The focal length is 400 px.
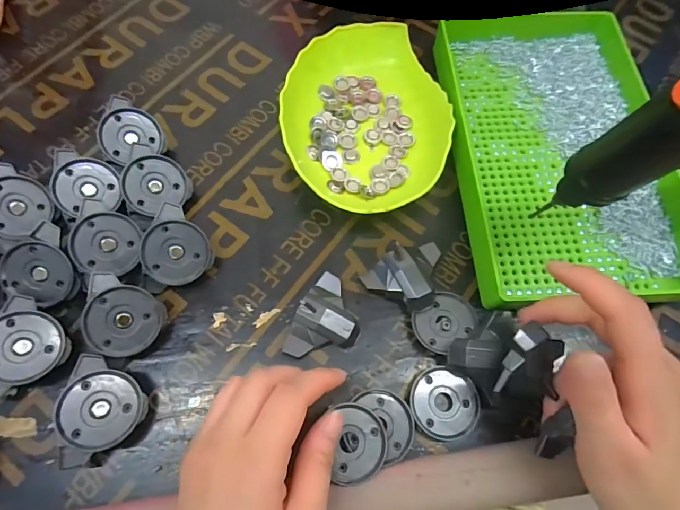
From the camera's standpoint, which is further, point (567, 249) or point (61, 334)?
point (567, 249)

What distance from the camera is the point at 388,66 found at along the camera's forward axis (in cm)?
33.5

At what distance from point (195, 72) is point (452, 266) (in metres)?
0.27

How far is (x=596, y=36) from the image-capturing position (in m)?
0.34

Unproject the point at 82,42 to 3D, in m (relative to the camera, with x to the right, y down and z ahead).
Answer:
(-0.224, -0.185, 0.348)

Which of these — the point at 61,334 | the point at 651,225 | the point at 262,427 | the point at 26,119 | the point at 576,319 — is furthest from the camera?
the point at 26,119

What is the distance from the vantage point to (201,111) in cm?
33.0

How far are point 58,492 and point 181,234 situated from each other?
0.16 m

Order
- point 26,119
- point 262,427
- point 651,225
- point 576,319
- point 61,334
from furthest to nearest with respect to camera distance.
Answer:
point 26,119 → point 651,225 → point 61,334 → point 576,319 → point 262,427

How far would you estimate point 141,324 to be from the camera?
0.25 m

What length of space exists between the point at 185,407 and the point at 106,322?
2.79 inches

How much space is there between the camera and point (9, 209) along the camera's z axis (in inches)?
10.68

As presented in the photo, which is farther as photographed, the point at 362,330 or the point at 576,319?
the point at 362,330

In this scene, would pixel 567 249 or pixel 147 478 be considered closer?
pixel 147 478

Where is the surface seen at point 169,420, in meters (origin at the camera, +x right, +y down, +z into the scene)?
(-0.104, 0.101, 0.244)

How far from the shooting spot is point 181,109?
1.075 ft

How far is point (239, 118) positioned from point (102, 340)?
7.71 inches

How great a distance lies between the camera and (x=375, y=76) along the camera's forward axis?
0.34m

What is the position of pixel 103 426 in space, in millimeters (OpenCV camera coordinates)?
(-134, 97, 227)

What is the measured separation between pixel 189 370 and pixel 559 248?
26.4 cm

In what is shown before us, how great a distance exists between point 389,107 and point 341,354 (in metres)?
0.20

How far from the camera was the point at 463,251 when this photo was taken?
0.953ft

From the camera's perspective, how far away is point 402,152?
0.32 metres
